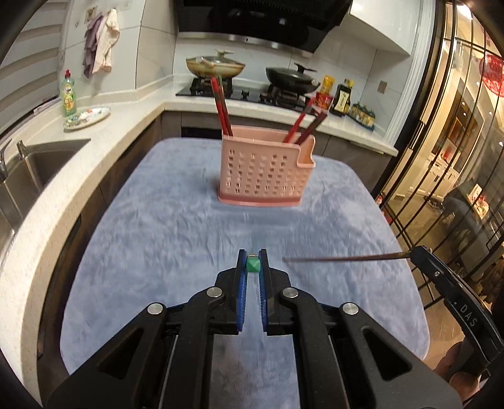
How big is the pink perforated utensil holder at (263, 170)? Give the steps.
True size ≈ 16.0 cm
Opposite edges: (264, 206), (270, 129)
Size in pixels = √((270 - 264)² + (206 - 129)²) = 77 px
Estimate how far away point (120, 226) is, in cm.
30.2
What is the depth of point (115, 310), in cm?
19.5
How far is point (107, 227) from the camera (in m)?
0.29
